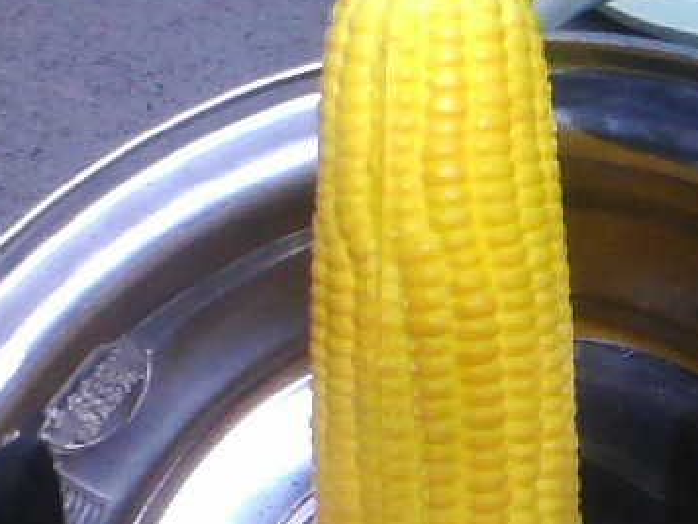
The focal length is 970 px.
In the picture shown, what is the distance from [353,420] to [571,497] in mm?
40

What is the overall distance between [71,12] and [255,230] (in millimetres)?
245

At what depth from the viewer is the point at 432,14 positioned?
151 mm

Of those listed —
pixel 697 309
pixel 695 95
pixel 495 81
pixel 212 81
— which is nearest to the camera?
pixel 495 81

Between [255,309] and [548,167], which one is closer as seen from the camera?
[548,167]

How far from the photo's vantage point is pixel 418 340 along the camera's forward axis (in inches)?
6.12

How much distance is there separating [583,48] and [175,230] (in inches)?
3.43

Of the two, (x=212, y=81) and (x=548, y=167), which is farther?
(x=212, y=81)

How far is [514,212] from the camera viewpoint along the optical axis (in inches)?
6.11

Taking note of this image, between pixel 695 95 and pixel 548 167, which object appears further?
pixel 695 95

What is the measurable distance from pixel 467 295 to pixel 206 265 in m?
0.067

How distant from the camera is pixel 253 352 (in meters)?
0.220

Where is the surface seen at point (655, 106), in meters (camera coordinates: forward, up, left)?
(0.185, 0.030, -0.059)

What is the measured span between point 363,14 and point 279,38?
229 mm

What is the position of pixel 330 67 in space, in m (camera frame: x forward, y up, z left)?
(0.159, 0.032, 0.003)

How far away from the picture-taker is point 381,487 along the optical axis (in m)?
0.162

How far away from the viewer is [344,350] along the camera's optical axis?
0.163 metres

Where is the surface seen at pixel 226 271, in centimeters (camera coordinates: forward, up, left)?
(20.3, -0.2, 2.6)

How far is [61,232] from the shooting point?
0.612ft

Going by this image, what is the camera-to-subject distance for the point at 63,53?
393mm

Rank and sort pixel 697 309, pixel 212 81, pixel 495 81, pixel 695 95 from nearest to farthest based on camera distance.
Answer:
pixel 495 81
pixel 695 95
pixel 697 309
pixel 212 81

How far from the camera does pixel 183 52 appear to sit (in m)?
0.383
